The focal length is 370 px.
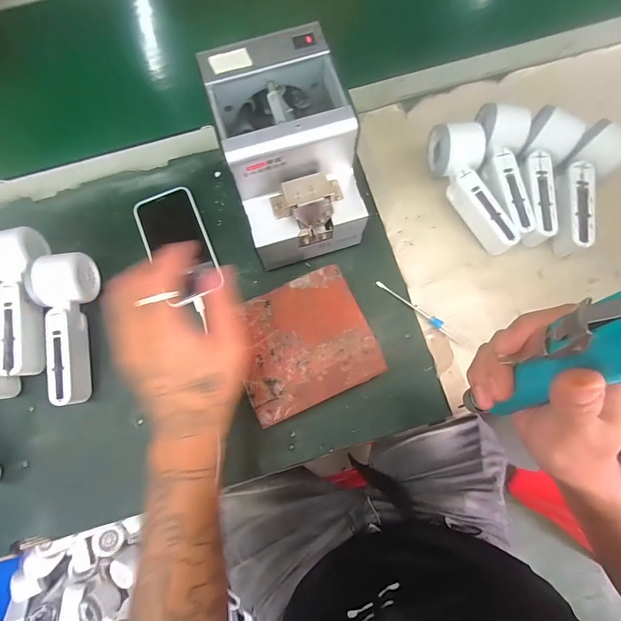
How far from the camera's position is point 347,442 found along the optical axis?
1.326ft

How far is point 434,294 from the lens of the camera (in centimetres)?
43.3

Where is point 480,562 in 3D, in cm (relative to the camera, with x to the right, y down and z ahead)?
(20.1, 29.7, 43.2)

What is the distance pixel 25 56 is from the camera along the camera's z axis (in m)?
0.627

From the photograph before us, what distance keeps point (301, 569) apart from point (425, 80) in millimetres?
689

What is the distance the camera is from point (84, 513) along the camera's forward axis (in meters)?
0.453

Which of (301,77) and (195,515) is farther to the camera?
(301,77)

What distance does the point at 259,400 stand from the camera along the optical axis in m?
0.376

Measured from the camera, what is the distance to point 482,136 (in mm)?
432

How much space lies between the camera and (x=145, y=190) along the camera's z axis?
468 mm

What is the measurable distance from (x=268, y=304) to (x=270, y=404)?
0.346 ft

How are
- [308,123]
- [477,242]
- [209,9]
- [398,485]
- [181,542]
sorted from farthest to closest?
[209,9]
[398,485]
[477,242]
[308,123]
[181,542]

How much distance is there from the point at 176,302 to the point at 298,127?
18.8 centimetres

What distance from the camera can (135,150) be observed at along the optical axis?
474 mm

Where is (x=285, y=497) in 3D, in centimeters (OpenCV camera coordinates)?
(-3.7, 27.7, 54.2)

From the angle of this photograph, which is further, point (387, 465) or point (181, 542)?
point (387, 465)

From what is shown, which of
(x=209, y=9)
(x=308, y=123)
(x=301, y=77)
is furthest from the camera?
(x=209, y=9)

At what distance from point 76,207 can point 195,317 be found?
0.313 metres

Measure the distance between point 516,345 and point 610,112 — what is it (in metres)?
0.492

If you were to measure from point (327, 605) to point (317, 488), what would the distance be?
0.156 metres

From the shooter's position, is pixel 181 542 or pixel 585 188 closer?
pixel 181 542

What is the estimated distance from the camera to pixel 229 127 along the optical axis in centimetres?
38.8

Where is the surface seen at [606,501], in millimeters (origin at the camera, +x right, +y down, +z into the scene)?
(205, 132, 252)
